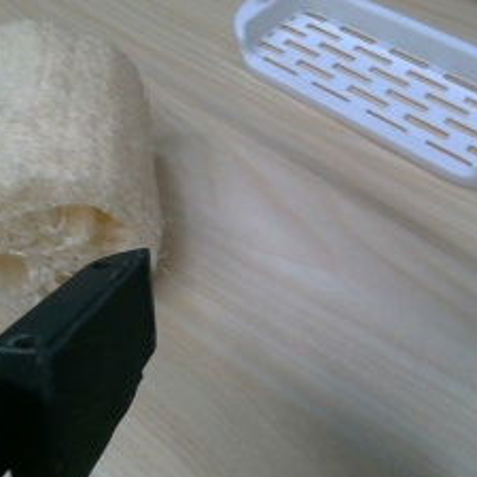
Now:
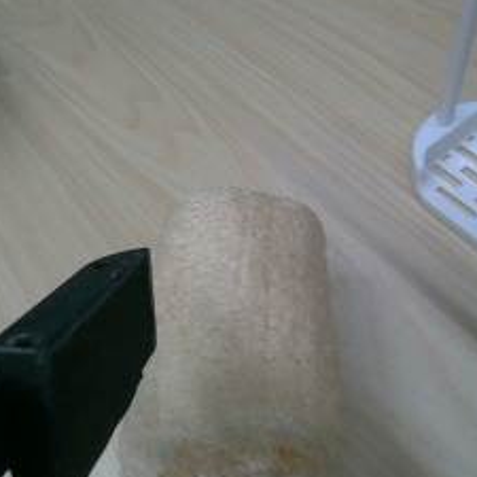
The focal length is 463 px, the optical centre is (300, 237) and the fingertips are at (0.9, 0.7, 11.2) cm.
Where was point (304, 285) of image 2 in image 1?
[107, 95]
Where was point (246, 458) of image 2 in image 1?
[62, 231]
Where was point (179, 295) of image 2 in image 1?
out of view
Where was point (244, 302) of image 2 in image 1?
[44, 100]
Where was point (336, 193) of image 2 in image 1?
[172, 74]
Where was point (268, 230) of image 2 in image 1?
[70, 53]
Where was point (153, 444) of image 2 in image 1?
out of view
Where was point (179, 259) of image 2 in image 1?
out of view
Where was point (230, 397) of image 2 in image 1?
[28, 161]
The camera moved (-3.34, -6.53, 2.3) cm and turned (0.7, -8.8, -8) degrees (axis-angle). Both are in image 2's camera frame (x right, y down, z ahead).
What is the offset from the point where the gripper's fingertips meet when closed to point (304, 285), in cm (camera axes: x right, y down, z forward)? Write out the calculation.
Same point in image 1: (107, 95)
Lens distortion: small
With the camera's turn undone = (107, 95) rotated by (-0.7, 8.8, 8) degrees = (206, 88)
Parallax in y = 88 - 285 = -197 px
Pixels from centre = 88 - 237 = -149 px
Depth = (focal length · move down - pixels from centre · move ahead) / parallax = (463 · (-6.53) - (-149) · 2.3) / (-197) = (-3023.39 - (-342.7)) / (-197) = -2680.69 / (-197) = 13.6 cm
Right of the camera = (x - centre x) · depth / focal length = (304 - 300) · 13.6 / 463 = 0.1 cm
Down from the camera = (y - centre y) · depth / focal length = (285 - 237) · 13.6 / 463 = 1.4 cm
From the fingertips = (right, down, depth) - fingertips = (0.1, 1.4, 13.6) - (0.9, 0.7, 11.2) = (-0.8, 0.7, 2.4) cm
Is that point where the fingertips would close? no
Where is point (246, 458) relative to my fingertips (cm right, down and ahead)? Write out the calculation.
Same point in image 1: (62, 231)
Lens distortion: small
With the camera's turn undone = (62, 231) rotated by (-0.7, 8.8, 8) degrees = (148, 211)
Parallax in y = 211 - 458 = -247 px
Pixels from centre = 211 - 237 = -26 px
Depth = (focal length · move down - pixels from centre · move ahead) / parallax = (463 · (-6.53) - (-26) · 2.3) / (-247) = (-3023.39 - (-59.8)) / (-247) = -2963.59 / (-247) = 12.0 cm
Right of the camera = (x - centre x) · depth / focal length = (246 - 300) · 12.0 / 463 = -1.4 cm
Down from the camera = (y - centre y) · depth / focal length = (458 - 237) · 12.0 / 463 = 5.7 cm
From the fingertips = (right, down, depth) - fingertips = (-1.4, 5.7, 12.0) - (0.9, 0.7, 11.2) = (-2.3, 5.0, 0.8) cm
Is that point where the fingertips would close? no
